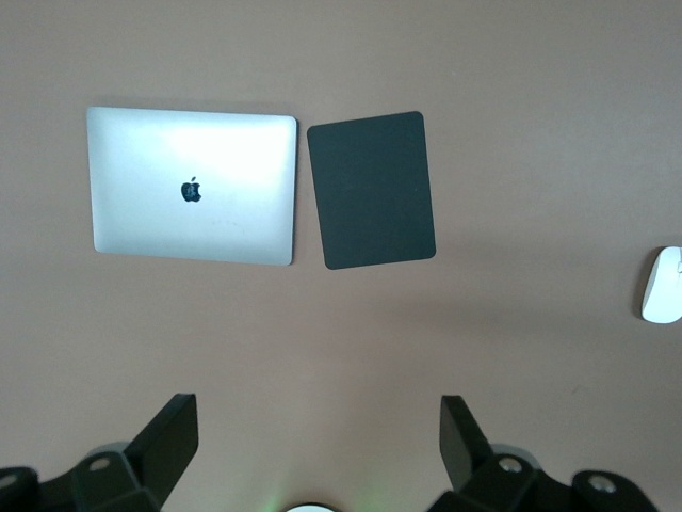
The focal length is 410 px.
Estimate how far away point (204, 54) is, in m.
0.57
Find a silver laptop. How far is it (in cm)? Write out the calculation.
Location: (195, 186)
Endpoints: (90, 181), (293, 191)
Apparent size = √((293 − 90)² + (191 − 181)²) = 203 px
Physical size ≈ 30.4 cm
Depth = focal length × physical size / apparent size = 410 × 30.4 / 203 = 61.4 cm
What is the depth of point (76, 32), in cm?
57.5
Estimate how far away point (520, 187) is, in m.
0.58
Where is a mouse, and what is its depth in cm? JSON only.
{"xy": [662, 306], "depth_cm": 58.8}
